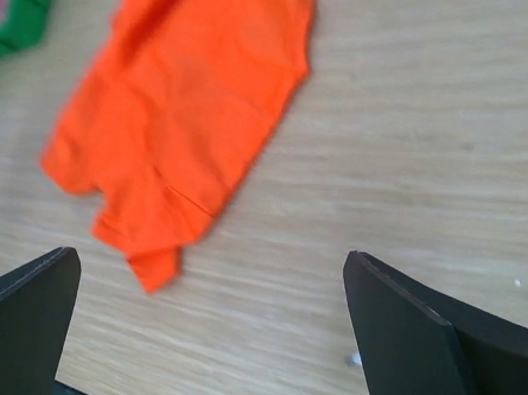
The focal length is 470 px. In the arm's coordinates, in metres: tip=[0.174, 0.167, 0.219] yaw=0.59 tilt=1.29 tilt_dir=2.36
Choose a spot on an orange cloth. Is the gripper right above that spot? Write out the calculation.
Orange cloth: pixel (179, 104)
Spot straight below the gripper: (383, 321)
Error right in the picture ≈ -0.139 m
Error up in the picture ≈ 0.188 m
Picture right, in the arm's axes = (cos(yaw), sin(yaw)) = (cos(0.59), sin(0.59)) = (0.831, 0.556)
Picture up, in the arm's axes = (-sin(yaw), cos(yaw)) = (-0.556, 0.831)
Move = error right × picture right + error up × picture up = -0.139 × (0.831, 0.556) + 0.188 × (-0.556, 0.831) = (-0.220, 0.079) m
Target = tip + move = (0.174, 0.167) + (-0.220, 0.079) = (-0.046, 0.246) m
Distance to move = √((-0.220)² + 0.079²) = 0.234 m
Lined up (within 0.02 m)? 0.234 ≥ 0.02, so no
